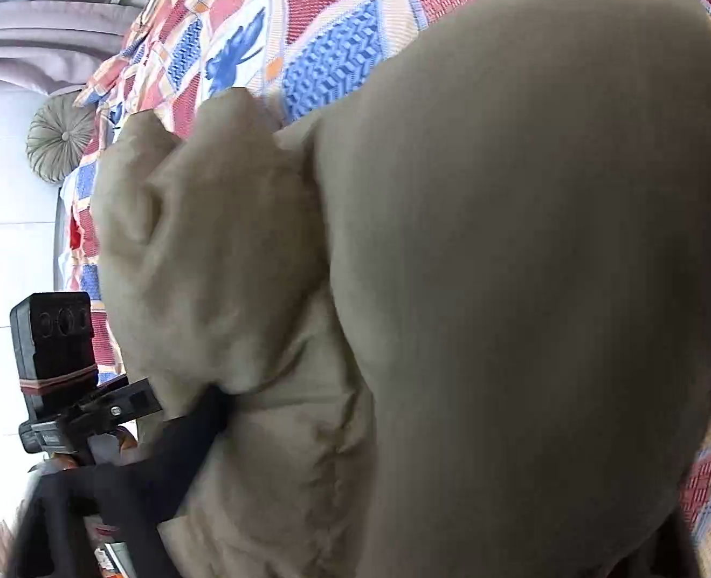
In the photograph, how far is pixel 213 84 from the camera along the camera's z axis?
1.043ft

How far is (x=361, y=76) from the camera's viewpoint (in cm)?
16.5

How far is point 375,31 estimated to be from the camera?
0.158m

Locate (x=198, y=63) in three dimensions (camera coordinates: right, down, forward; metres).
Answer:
(-0.227, -0.330, 0.364)

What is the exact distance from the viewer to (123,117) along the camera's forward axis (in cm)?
57.6

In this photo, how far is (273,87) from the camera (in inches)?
8.96

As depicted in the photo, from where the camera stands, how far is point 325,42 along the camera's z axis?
188 millimetres

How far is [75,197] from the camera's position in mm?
663

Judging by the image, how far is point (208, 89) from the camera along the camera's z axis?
1.085 feet

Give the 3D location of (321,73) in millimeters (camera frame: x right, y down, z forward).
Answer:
(-23, -146, 190)

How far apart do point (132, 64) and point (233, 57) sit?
1.821ft

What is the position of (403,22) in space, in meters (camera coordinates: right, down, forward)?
(0.027, -0.151, 0.143)

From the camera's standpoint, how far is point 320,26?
0.192 m
